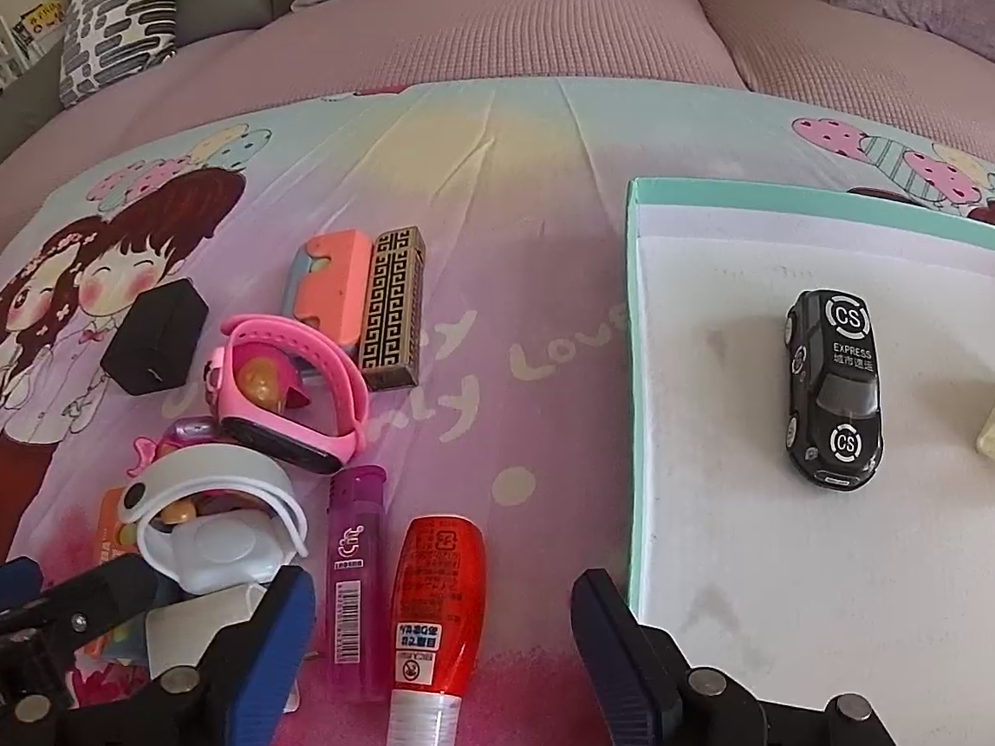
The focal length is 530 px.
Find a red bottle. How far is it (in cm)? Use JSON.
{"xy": [436, 605], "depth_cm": 14.1}
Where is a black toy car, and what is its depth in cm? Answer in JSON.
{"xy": [834, 388], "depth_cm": 13.1}
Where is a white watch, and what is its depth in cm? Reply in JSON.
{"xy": [219, 519], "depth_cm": 16.4}
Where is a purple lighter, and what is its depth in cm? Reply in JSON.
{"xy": [355, 578], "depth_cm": 16.1}
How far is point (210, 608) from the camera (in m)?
0.151
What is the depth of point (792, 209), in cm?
17.4
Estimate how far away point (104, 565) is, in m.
0.134
